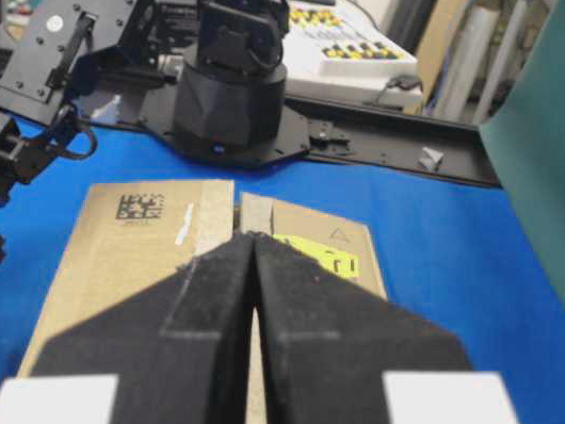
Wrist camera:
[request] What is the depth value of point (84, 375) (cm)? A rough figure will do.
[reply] It's about 7 cm away.
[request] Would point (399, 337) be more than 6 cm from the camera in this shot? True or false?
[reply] True
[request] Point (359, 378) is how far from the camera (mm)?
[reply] Around 72 mm.
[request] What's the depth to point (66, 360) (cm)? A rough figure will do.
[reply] It's roughly 7 cm from the lens.
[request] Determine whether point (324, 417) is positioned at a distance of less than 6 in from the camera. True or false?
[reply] True
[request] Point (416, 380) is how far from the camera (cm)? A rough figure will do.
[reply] 7 cm or so.
